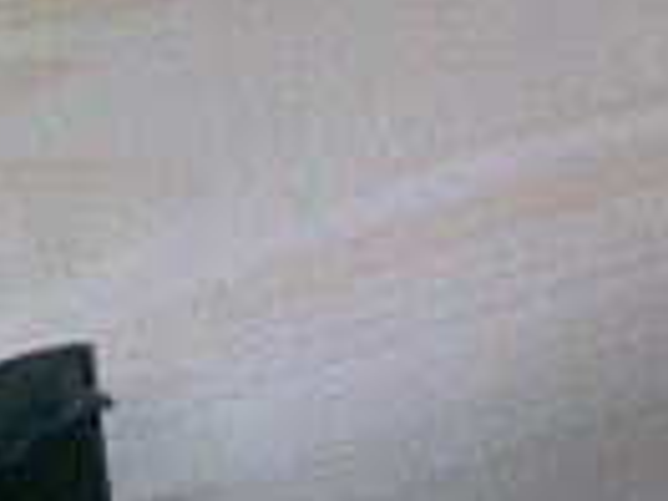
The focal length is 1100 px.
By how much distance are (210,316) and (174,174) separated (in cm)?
2.0

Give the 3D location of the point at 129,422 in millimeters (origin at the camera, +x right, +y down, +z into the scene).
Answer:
(-21, 18, 114)

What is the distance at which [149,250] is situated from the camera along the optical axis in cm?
12.5

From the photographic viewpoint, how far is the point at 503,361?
11.3cm

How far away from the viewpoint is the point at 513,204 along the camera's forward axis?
12.4cm

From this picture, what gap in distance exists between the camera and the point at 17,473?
0.074 meters

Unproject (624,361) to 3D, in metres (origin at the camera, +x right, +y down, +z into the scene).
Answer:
(0.031, 0.012, 0.112)

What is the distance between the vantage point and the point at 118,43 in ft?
0.469

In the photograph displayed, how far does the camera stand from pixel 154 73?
0.458ft

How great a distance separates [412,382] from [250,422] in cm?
1.7

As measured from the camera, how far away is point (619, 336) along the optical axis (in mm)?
114

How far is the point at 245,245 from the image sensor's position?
12.4cm

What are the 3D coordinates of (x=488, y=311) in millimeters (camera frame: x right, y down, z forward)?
(17, 7, 117)

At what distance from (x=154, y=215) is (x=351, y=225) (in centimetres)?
2.2

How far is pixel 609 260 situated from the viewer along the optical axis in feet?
0.390
